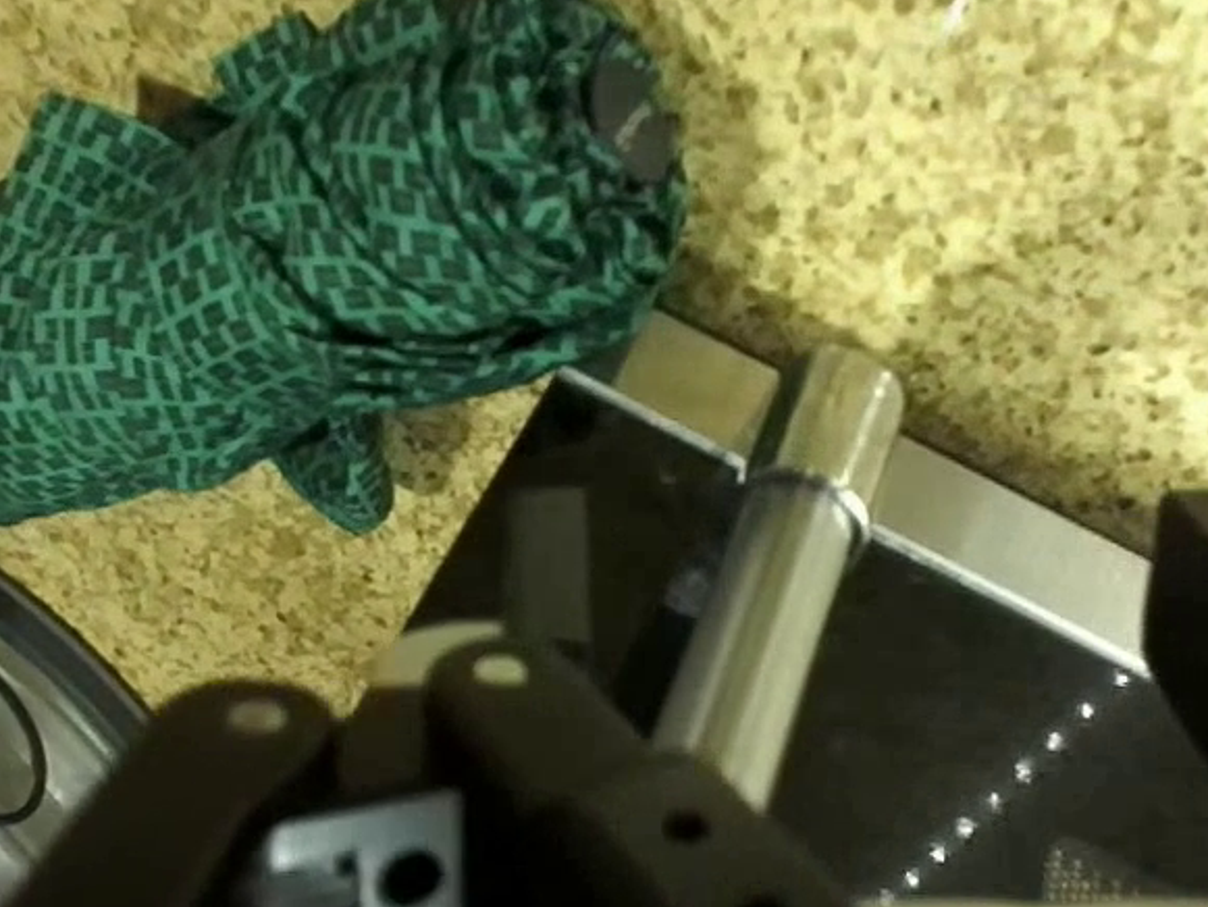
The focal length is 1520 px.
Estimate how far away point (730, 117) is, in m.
0.27
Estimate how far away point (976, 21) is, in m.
0.25
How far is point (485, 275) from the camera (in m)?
0.23
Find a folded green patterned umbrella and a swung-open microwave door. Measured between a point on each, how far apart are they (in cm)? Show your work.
Folded green patterned umbrella: at (240, 290), depth ≈ 25.9 cm
Swung-open microwave door: at (988, 729), depth ≈ 25.9 cm
Gap in the image plane ≈ 14.7 cm
Depth gap = 25.9 - 25.9 = 0.0 cm
Straight-line distance = sqrt(gap in the image plane^2 + depth gap^2) = sqrt(14.7^2 + 0.0^2) = 14.7 cm
